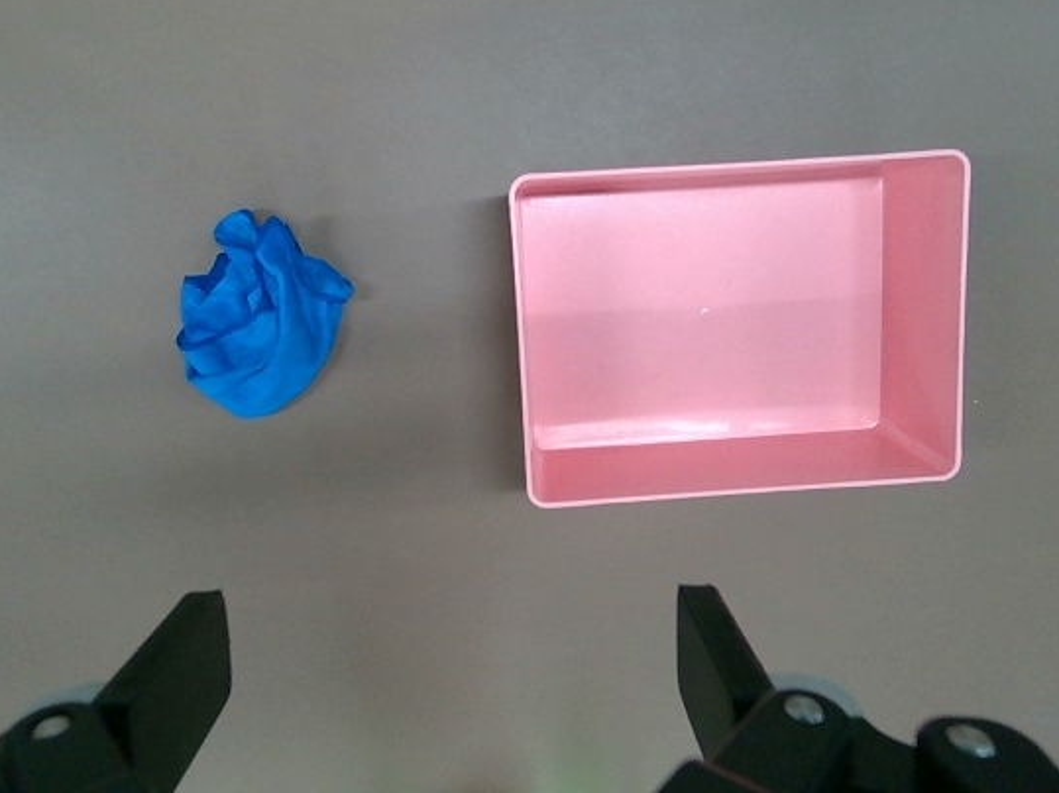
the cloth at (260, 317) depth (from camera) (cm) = 58.7
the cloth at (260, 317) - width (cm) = 12.0
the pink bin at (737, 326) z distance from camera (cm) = 63.3
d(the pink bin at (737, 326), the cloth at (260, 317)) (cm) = 38.6
